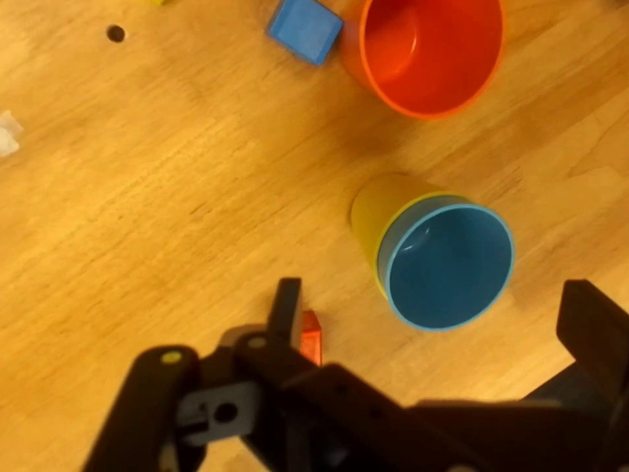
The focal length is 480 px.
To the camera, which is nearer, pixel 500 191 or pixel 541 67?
pixel 541 67

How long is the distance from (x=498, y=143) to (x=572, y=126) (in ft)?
0.21

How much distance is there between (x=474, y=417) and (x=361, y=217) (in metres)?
0.23

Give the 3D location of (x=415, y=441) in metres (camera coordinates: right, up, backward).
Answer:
(0.016, -0.032, -0.074)

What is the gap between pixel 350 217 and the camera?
1.151 ft

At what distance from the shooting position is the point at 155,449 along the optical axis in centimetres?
8.3

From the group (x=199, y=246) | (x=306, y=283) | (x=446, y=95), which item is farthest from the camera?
(x=306, y=283)

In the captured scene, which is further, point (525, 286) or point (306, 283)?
point (525, 286)

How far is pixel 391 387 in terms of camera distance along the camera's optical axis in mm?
420

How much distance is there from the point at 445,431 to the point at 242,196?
261 mm

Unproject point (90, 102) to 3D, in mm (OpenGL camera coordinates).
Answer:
(-130, 78, -288)

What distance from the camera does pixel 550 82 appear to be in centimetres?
34.4

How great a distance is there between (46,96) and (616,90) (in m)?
0.39

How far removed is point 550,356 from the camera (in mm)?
448

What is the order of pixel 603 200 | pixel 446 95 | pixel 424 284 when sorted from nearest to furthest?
pixel 446 95 → pixel 424 284 → pixel 603 200

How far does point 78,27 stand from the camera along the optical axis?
273 mm

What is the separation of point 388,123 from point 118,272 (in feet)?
0.69

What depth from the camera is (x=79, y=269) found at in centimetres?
32.4

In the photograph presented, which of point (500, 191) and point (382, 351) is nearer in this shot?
point (500, 191)

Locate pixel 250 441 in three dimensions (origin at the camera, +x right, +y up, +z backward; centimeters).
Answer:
(-1.5, -4.9, -11.6)

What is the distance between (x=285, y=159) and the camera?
1.066ft

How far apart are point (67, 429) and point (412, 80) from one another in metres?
0.35

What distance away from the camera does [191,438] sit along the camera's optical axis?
0.11 metres
